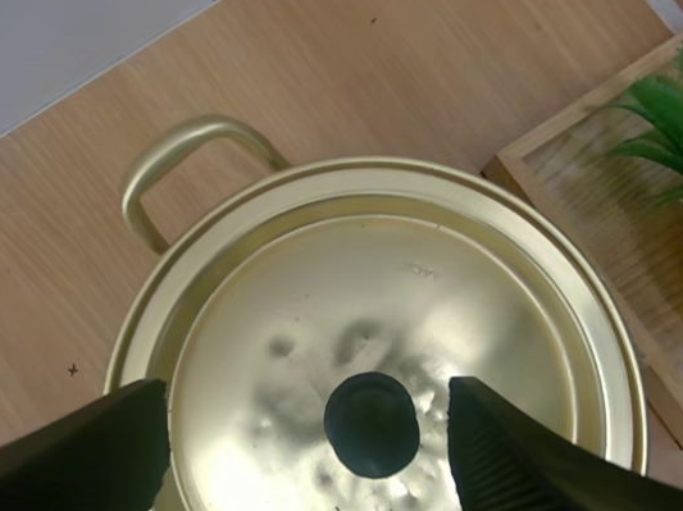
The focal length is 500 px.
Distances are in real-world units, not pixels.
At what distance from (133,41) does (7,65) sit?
58 millimetres

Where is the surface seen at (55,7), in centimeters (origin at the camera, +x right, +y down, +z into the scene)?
(-11.8, -10.3, 21.2)

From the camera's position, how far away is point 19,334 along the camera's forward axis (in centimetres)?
23.8

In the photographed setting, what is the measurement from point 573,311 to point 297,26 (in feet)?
0.633

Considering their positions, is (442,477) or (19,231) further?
(19,231)

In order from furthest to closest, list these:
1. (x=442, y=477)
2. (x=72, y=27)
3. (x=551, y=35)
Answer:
1. (x=551, y=35)
2. (x=72, y=27)
3. (x=442, y=477)

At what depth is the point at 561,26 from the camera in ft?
0.829

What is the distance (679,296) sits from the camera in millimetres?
223

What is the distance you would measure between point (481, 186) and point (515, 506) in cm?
11.2

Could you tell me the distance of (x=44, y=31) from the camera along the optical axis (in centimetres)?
21.9

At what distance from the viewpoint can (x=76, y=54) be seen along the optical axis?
23.9 centimetres

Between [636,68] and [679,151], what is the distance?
0.182 ft

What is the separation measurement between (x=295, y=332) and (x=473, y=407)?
77 millimetres

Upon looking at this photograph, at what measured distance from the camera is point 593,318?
0.522 ft

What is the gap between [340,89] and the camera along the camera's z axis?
0.824ft

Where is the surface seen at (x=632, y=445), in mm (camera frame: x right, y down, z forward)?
(93, 61, 152)

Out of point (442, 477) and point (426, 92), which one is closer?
point (442, 477)

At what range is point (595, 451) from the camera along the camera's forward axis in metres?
0.154

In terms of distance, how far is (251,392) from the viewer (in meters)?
0.161

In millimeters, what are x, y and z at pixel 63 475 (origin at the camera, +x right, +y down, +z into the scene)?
(-43, 34, 76)

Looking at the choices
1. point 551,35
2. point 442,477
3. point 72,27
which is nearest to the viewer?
point 442,477

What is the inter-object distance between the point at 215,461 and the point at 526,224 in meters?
0.128
